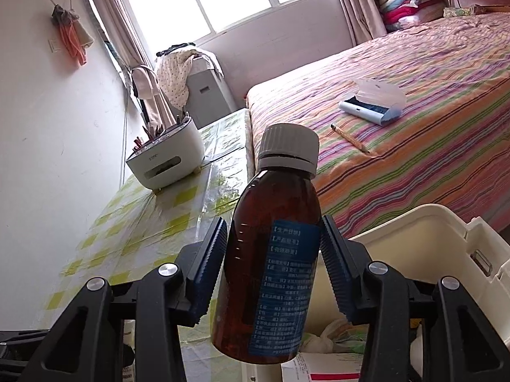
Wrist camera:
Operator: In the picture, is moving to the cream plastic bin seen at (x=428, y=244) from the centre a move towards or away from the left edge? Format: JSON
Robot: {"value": "away from"}
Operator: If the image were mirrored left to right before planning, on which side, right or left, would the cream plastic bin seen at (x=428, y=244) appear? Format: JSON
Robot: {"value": "left"}
